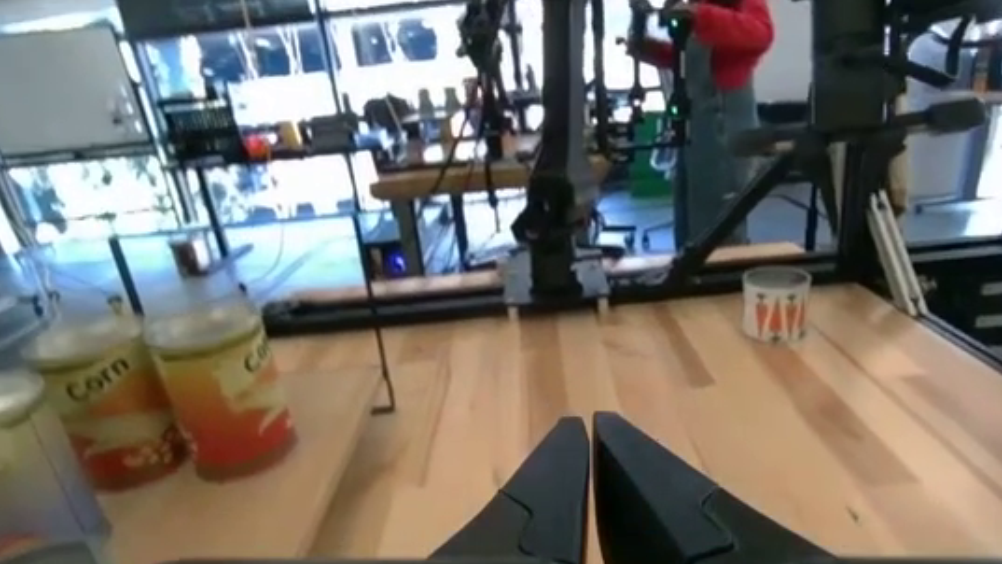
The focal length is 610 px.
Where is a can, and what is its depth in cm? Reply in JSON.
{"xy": [209, 344], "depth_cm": 34.3}
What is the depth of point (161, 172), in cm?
347.2
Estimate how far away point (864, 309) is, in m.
0.643
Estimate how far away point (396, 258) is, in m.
2.602
